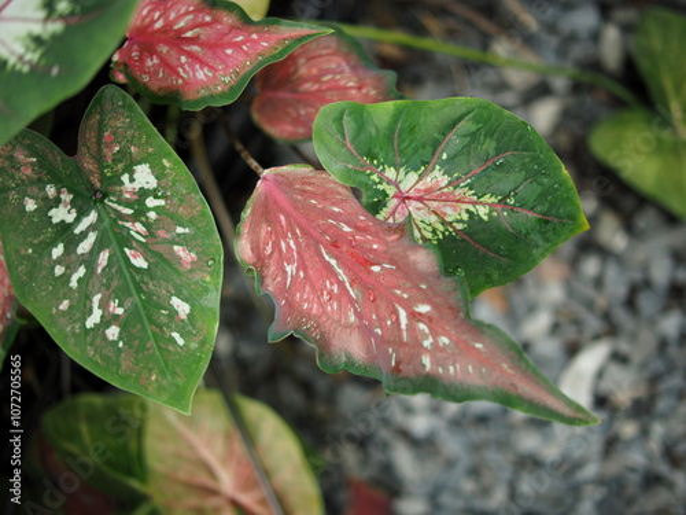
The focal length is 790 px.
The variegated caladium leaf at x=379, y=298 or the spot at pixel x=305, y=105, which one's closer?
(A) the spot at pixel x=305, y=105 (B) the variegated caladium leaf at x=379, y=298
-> B
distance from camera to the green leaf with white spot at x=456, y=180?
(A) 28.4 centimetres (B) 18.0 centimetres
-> A
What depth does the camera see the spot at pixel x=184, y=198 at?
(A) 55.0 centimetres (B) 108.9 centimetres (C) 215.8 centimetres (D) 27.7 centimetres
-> D
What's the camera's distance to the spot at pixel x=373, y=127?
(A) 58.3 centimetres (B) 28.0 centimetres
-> B
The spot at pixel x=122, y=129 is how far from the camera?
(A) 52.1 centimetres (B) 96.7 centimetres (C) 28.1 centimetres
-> C
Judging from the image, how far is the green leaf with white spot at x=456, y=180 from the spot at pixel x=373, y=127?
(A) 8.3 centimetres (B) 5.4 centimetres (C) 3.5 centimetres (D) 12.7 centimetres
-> C
